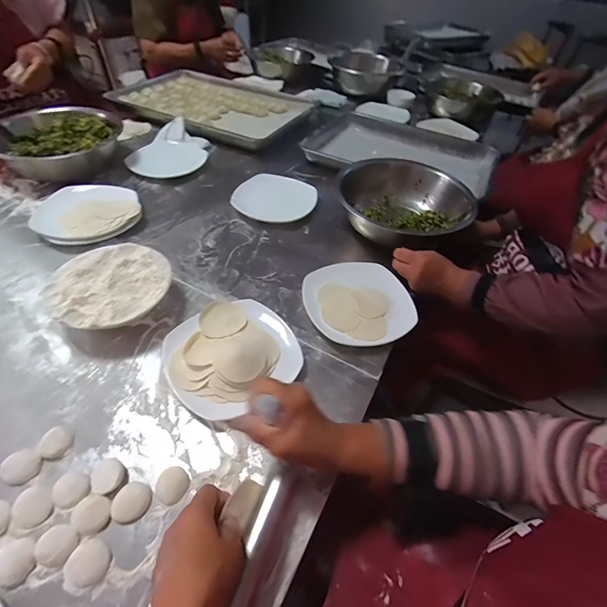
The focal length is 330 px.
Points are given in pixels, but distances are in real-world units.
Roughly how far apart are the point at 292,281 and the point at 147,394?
29.8 cm

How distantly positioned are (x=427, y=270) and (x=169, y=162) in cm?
68.6

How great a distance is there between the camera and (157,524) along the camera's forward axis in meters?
0.346

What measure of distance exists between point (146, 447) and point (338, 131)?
3.599ft

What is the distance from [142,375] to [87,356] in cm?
8.9

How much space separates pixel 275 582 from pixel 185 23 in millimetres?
1811

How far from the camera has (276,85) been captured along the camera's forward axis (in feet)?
4.271

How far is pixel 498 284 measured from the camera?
51.4 centimetres

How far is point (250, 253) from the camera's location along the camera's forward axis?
649mm

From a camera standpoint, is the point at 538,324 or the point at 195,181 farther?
the point at 195,181

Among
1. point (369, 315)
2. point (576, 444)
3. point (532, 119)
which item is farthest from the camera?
point (532, 119)

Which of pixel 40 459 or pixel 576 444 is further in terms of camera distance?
pixel 40 459

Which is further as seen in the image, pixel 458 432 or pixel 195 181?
pixel 195 181

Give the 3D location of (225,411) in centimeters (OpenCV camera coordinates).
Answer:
(-10.0, 13.8, 41.9)

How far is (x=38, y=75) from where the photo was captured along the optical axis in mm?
821

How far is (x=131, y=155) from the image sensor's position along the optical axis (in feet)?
2.734

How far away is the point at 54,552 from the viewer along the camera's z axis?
1.043 feet

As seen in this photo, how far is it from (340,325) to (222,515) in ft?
0.974

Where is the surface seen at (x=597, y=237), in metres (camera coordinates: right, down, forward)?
(0.369, -0.083, 0.411)

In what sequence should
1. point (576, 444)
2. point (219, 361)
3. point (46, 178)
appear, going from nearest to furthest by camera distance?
1. point (576, 444)
2. point (219, 361)
3. point (46, 178)

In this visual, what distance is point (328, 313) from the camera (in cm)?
53.6

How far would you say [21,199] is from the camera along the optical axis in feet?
2.334

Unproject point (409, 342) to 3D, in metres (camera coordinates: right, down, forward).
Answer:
(0.231, 0.085, 0.712)
